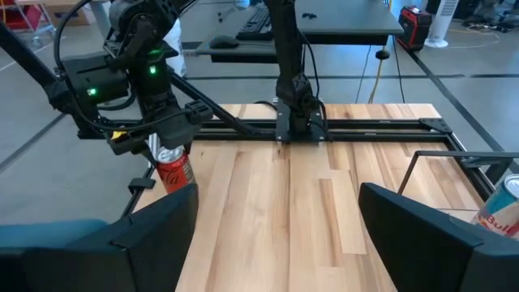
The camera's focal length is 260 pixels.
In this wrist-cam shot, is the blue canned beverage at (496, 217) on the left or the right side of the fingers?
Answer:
right
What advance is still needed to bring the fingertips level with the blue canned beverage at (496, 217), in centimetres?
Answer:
19.8 centimetres
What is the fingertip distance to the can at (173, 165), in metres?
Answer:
0.425 metres
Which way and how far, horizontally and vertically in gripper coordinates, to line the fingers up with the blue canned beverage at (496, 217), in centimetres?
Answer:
31.2 centimetres to the right, 15.5 centimetres down
